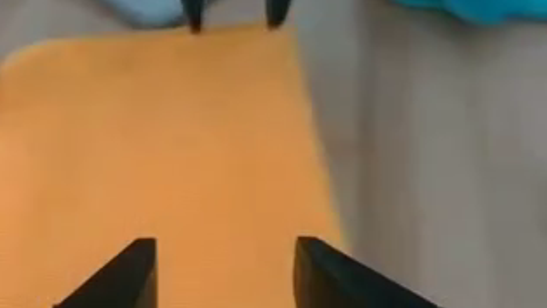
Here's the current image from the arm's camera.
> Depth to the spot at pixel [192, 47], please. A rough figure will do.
roughly 28 centimeters
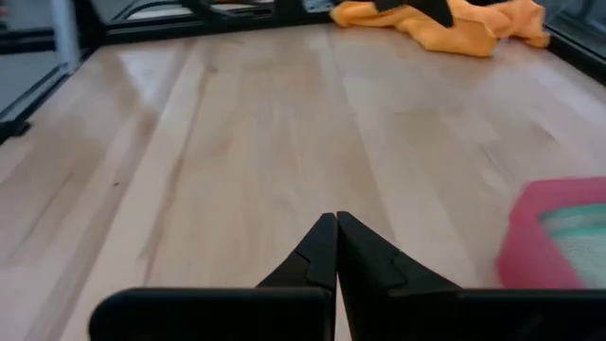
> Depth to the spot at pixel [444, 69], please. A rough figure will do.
roughly 41 centimeters
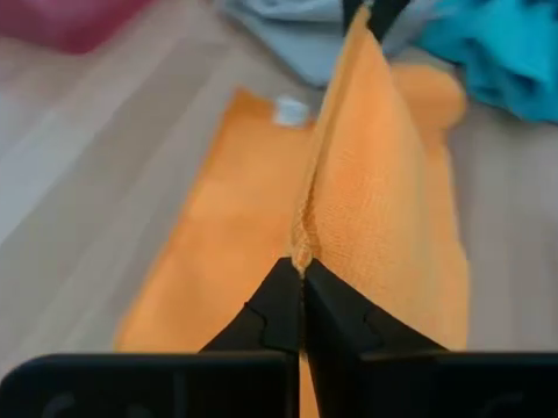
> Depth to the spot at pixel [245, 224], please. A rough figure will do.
roughly 22 centimeters
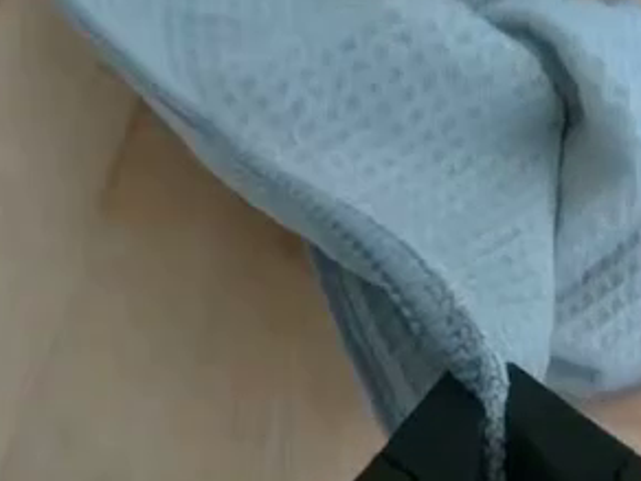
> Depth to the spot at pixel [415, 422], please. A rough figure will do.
roughly 8 centimeters
